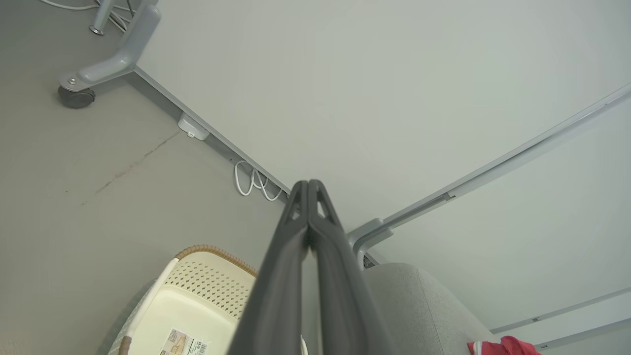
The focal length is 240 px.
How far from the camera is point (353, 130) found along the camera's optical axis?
73.3cm

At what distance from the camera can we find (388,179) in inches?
32.81

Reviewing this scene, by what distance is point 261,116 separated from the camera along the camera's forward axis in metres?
0.721

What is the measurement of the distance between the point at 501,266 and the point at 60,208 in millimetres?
1489

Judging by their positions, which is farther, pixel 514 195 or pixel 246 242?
pixel 514 195

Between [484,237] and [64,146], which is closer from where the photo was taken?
[64,146]

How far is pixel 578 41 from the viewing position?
55.3cm

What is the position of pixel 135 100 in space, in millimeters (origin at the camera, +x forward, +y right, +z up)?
(679, -522, 205)

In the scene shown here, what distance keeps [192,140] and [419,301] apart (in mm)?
788

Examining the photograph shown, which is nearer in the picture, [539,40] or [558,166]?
[539,40]

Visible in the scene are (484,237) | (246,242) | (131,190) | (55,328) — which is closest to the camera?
(55,328)

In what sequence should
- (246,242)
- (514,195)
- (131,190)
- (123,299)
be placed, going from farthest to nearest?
(514,195), (246,242), (131,190), (123,299)

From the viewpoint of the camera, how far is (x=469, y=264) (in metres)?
1.060

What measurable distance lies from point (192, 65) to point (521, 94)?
906 mm

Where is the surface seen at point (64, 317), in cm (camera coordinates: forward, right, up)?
(34.7, -39.3, -22.9)

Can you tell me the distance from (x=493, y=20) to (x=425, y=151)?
37.3 centimetres

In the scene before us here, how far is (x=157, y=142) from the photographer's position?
65.7 centimetres

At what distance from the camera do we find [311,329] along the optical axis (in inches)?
27.21

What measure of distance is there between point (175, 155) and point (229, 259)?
0.398 meters

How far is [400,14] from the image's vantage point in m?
0.554

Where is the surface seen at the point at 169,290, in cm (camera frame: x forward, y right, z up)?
(46.6, -29.0, -23.8)

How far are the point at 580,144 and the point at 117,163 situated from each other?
1.289 m

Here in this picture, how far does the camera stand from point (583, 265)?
3.255ft
